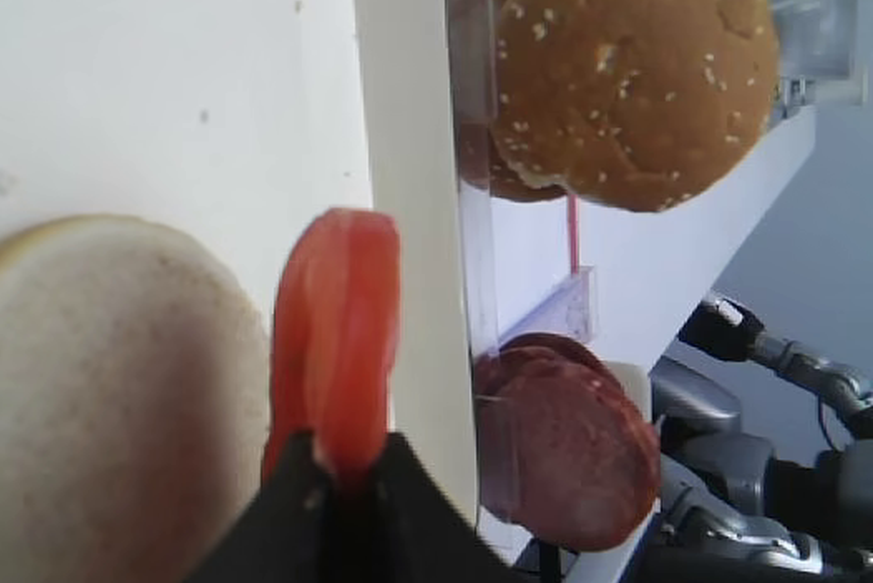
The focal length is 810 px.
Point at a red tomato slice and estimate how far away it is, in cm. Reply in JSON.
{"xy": [339, 333], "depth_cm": 10.5}
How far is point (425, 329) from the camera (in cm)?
24.9
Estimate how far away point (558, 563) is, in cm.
42.2
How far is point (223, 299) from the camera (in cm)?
16.6
